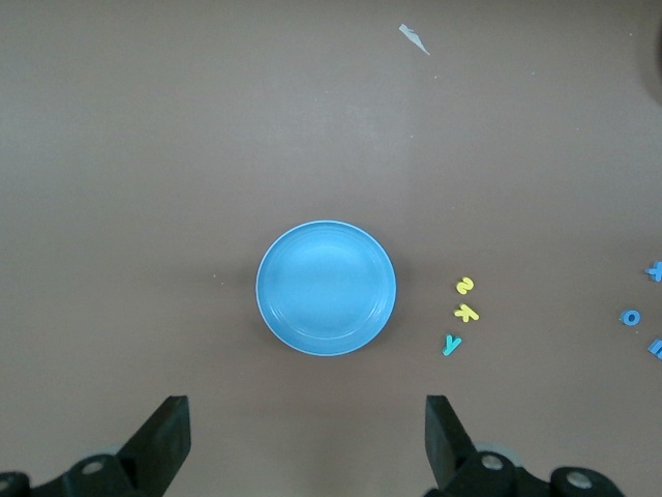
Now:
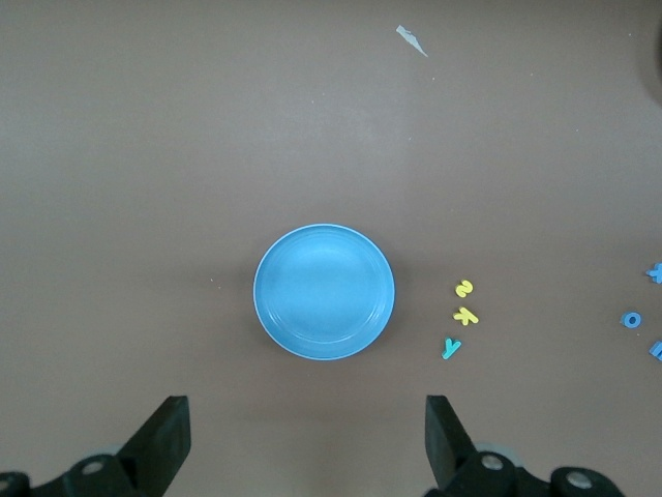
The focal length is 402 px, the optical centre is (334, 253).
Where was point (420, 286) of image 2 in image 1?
[421, 283]
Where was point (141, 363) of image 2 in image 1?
[143, 358]
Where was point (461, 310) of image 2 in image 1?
[462, 307]
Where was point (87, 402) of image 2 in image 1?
[90, 396]
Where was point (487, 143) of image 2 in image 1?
[489, 141]
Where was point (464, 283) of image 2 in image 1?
[465, 280]
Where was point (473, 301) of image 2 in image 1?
[473, 298]
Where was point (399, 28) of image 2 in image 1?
[402, 27]
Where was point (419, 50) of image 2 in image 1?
[421, 48]
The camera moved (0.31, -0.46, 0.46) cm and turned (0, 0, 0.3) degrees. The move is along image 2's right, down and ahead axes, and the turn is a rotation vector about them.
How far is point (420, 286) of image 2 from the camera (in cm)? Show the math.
Same point in image 1: (421, 283)
Lens distortion: small
Corrected for the turn = (421, 283) rotated by (0, 0, -0.3) degrees = (421, 283)
Shift in y = 283 − 286 = -3 px, too small to triangulate
Depth by eye ≈ 58.9 cm
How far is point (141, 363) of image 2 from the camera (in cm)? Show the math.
Same point in image 1: (143, 358)
Lens distortion: small
Corrected for the turn = (143, 358) rotated by (0, 0, -0.3) degrees = (144, 359)
Shift in y = 359 − 363 = -4 px, too small to triangulate
Depth by eye ≈ 60.2 cm
